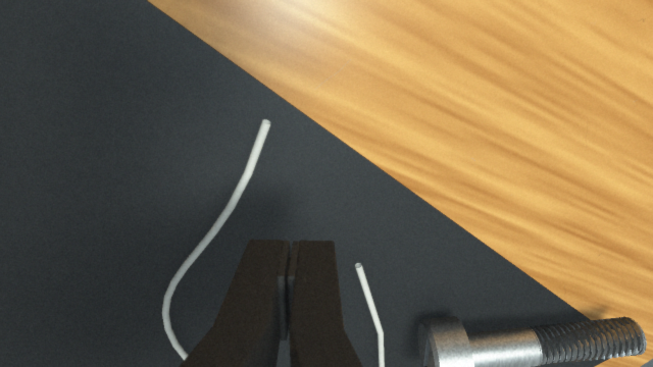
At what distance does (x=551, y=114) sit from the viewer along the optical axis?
0.530 ft

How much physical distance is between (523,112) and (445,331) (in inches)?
4.50

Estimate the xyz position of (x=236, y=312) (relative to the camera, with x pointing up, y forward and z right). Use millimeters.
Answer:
(-27, 87, -19)

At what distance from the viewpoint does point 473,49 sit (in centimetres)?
14.4

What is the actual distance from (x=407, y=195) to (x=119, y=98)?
0.387 ft

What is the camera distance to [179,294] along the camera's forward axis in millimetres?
204

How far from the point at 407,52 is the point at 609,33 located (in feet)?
0.234

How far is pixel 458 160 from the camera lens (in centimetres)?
17.1

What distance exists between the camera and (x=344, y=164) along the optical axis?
167mm

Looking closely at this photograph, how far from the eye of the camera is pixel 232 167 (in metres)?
0.164

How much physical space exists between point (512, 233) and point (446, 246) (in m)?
0.032

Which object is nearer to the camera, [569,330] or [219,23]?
[219,23]

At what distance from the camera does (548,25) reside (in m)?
0.141

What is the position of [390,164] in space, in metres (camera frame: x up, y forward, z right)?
(0.008, 0.170, 0.026)

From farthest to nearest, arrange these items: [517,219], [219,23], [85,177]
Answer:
[517,219]
[85,177]
[219,23]

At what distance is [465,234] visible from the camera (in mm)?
195
